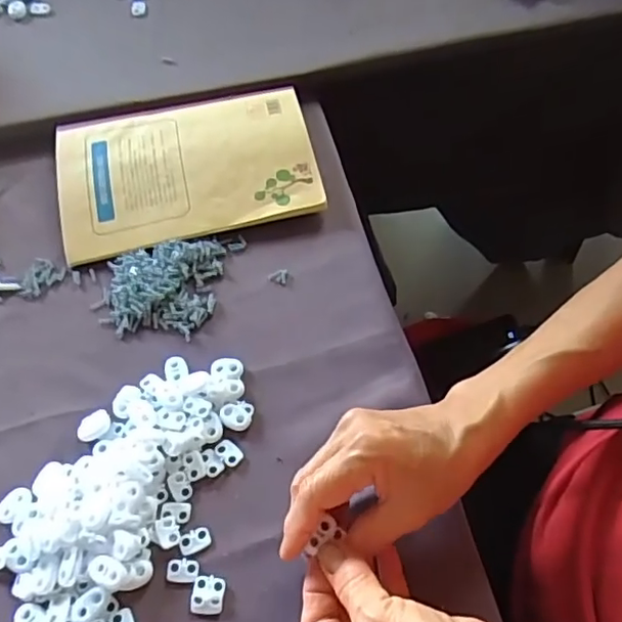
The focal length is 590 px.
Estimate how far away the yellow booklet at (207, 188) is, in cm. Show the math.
Edge pixels: (57, 197), (310, 140)
True size ≈ 21.7 cm
Size in the image = sqrt((310 - 57)^2 + (197 - 140)^2) = 259 px
Depth = focal length * true size / size in the image = 590 * 21.7 / 259 = 49.4 cm
